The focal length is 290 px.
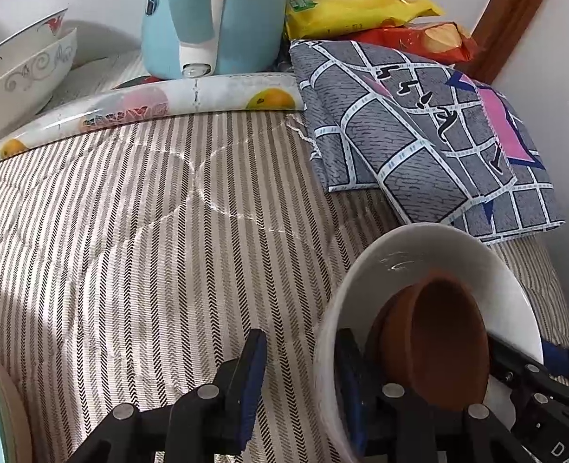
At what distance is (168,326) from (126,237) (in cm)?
6.2

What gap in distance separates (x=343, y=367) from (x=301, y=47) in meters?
0.213

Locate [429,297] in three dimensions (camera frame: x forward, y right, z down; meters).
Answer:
(0.113, 0.064, 0.028)

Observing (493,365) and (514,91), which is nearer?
(493,365)

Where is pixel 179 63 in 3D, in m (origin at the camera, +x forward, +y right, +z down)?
(0.206, -0.092, -0.148)

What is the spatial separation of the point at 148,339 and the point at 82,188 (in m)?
0.124

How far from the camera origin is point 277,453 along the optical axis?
0.106 meters

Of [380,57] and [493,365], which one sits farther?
[380,57]

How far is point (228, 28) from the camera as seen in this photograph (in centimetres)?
19.1

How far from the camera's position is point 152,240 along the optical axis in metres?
0.156

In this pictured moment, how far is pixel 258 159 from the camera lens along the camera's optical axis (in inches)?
7.90

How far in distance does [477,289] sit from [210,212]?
0.161 meters

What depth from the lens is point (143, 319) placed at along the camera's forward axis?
0.132 metres

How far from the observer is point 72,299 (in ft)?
0.424

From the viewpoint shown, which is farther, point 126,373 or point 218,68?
point 218,68

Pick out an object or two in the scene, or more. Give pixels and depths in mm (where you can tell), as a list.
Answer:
- folded grey checked cloth [422,142]: 140 mm
- light blue kettle [213,7]
- white bowl [403,267]: 128 mm
- brown bowl [440,341]: 114 mm
- fruit-print mat [129,104]: 188 mm

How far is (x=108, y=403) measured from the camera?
0.345 ft

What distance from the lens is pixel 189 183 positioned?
0.182 m
